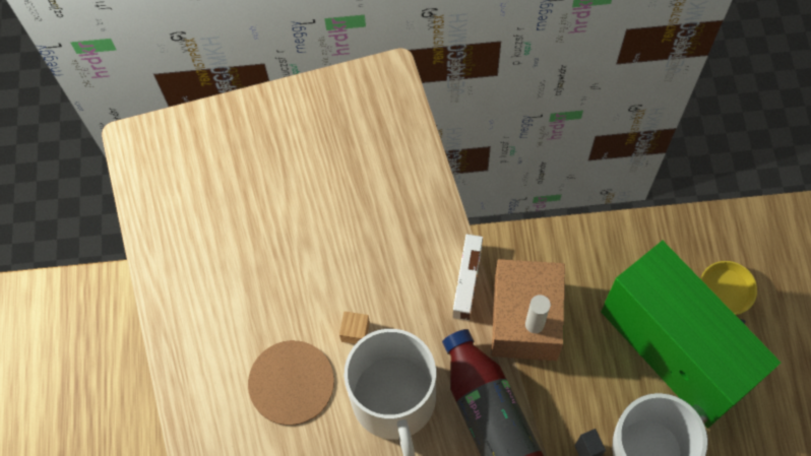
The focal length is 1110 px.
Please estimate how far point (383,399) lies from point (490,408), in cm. 11.8
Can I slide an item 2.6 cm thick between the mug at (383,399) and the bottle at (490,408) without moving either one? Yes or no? No.
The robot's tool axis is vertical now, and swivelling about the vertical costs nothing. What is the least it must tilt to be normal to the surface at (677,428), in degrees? 82
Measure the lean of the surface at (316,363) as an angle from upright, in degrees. 90
